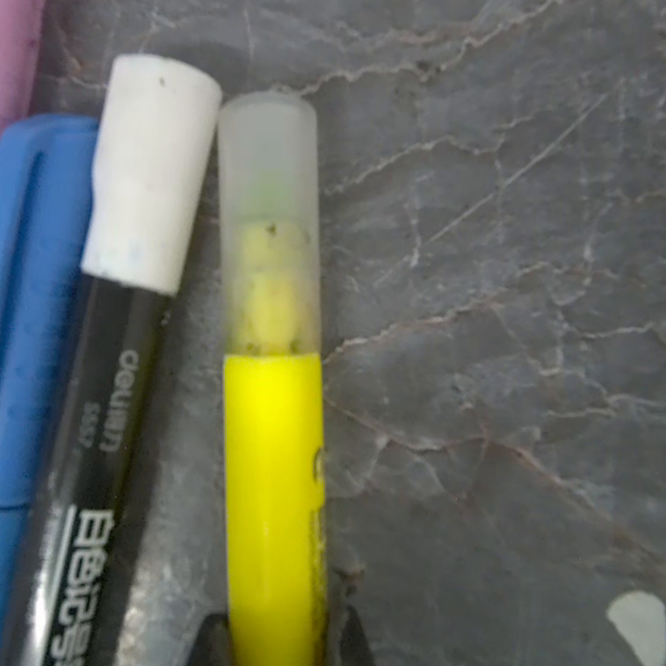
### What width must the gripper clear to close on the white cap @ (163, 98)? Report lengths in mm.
about 16 mm

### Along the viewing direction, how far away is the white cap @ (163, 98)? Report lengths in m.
about 0.086 m

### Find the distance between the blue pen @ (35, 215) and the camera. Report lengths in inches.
about 3.5 in

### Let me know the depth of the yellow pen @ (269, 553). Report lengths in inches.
about 3.2 in

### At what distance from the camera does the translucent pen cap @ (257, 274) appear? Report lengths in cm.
about 8.5 cm

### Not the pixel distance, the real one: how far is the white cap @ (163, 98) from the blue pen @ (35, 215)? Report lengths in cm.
about 2.5 cm

